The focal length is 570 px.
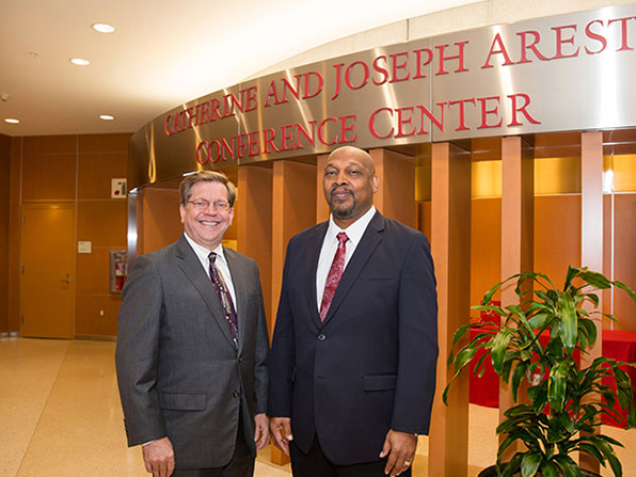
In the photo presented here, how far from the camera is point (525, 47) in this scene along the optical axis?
2967 millimetres

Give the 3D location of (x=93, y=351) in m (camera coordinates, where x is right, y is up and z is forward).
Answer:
(-3.26, -1.64, 8.25)

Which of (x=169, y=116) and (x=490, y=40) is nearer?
(x=490, y=40)

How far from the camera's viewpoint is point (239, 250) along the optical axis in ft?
14.2

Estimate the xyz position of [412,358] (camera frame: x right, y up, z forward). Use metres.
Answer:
(0.31, -0.39, 1.86)

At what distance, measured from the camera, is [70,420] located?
499 cm

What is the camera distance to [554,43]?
290 cm

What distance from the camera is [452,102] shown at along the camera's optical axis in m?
3.16

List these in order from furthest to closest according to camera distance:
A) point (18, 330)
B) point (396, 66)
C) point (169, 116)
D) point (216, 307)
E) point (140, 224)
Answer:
point (18, 330)
point (140, 224)
point (169, 116)
point (396, 66)
point (216, 307)

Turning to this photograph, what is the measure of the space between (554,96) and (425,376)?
1799 millimetres

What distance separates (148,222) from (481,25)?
162 inches

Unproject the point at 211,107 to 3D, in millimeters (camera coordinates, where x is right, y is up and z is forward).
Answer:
(-856, 1058, 4580)

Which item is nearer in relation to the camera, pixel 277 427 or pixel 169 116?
pixel 277 427

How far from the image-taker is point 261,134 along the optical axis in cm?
410

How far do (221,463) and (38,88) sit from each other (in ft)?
20.0

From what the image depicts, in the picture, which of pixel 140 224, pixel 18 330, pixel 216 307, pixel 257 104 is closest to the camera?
pixel 216 307

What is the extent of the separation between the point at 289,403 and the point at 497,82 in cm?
203

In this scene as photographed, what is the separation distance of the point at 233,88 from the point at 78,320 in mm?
6293

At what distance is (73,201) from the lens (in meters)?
9.30

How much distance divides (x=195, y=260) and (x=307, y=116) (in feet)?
6.51

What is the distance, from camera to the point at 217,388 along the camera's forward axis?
1978mm

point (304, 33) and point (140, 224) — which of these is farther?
point (140, 224)

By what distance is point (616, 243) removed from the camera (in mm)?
5659
